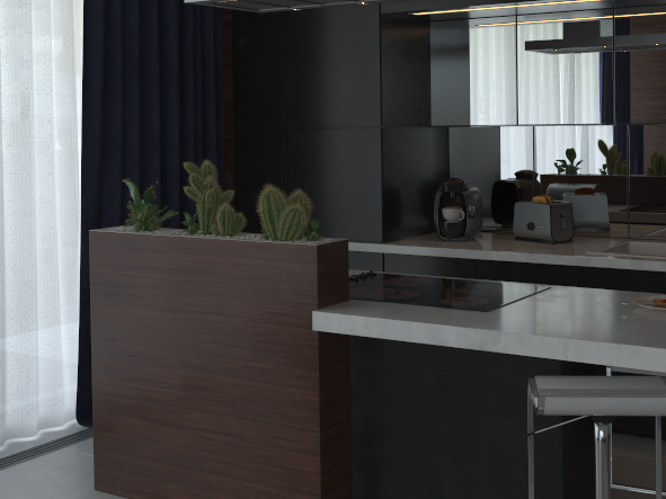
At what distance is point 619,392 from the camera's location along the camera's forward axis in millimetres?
2349

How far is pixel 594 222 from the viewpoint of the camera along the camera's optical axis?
16.0 ft

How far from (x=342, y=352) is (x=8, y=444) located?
1.87 m

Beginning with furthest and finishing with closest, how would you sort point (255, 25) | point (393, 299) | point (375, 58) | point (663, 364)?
point (255, 25) > point (375, 58) > point (393, 299) > point (663, 364)

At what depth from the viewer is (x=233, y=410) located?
3428mm

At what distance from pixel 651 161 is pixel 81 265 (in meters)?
2.71

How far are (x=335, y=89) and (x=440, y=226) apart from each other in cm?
85

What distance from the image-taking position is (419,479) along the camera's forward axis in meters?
3.24

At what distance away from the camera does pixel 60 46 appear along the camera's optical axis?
4.47m

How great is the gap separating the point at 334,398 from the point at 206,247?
663 mm

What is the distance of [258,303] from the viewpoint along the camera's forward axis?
3.31 meters

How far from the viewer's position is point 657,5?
4382 mm

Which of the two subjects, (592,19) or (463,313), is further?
(592,19)

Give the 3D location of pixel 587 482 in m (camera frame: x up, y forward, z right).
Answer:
(-0.72, 3.13, 0.79)

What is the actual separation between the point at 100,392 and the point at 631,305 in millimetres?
1941

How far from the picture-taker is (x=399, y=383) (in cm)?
325

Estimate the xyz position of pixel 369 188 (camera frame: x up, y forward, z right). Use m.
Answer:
(0.30, 4.83, 0.18)

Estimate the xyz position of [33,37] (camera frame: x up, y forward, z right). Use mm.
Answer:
(932, 4394, -1315)

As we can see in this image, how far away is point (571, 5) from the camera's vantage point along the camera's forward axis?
14.4ft

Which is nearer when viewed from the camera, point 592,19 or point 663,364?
point 663,364

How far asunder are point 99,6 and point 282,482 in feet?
7.82

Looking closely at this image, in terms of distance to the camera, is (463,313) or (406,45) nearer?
(463,313)

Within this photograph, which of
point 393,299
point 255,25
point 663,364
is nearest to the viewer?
point 663,364
